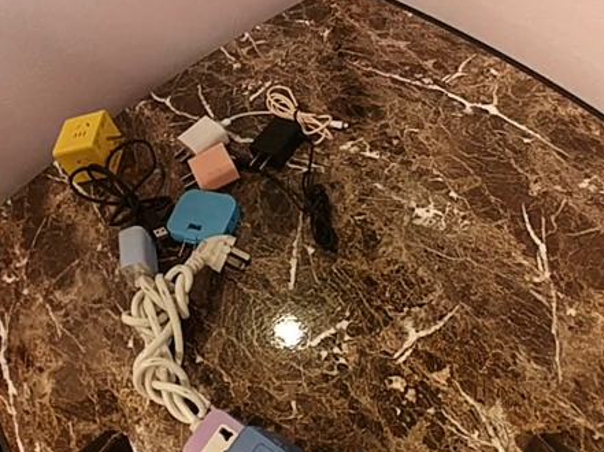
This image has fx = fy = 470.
Operator: To swap the yellow cube at pixel (x=88, y=137) and the blue square adapter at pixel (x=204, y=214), which way should someone at the camera slide the blue square adapter, left or right?
Robot: Left.
Operator: In image terms, which way, left or right, should the gripper shift to go from the yellow cube at pixel (x=88, y=137) over to the blue square adapter?
Robot: Right.
Operator: If the image is read out row by row starting from the top, is the blue square adapter reached after the plug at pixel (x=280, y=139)?
Robot: Yes.
Operator: Suppose the image is a map with north at the bottom. Is the plug north of the blue square adapter?
Robot: No.
